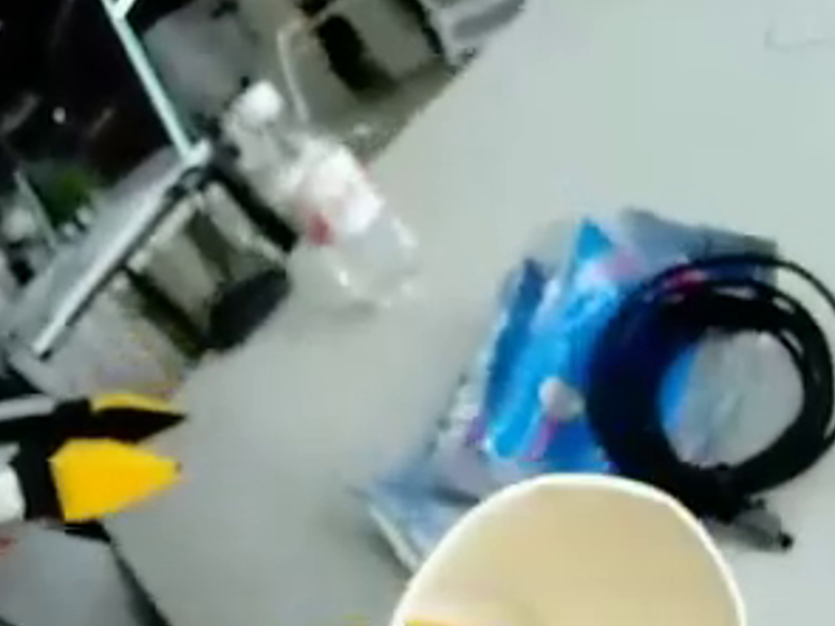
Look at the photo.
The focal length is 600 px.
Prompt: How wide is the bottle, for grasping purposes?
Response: 0.058 metres

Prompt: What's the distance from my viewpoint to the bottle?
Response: 0.367 metres

